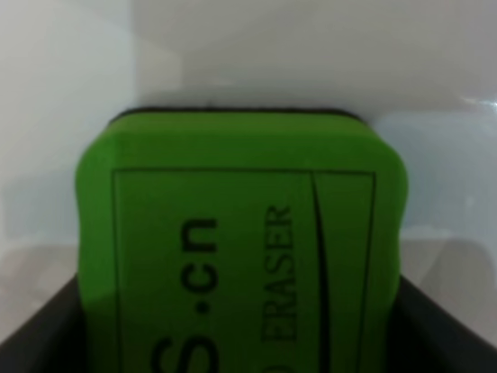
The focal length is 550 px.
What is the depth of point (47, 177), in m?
0.121
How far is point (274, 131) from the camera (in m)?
0.093
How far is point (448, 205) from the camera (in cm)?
12.4
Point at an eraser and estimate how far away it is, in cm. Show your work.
Position in the image: (241, 239)
Endpoints: (80, 241), (399, 241)
Size in pixels = 399 - 80 = 319 px
Physical size ≈ 5.5 cm
Distance from the camera = focal length × physical size / size in pixels = 550 × 5.5 / 319 = 9.5 cm
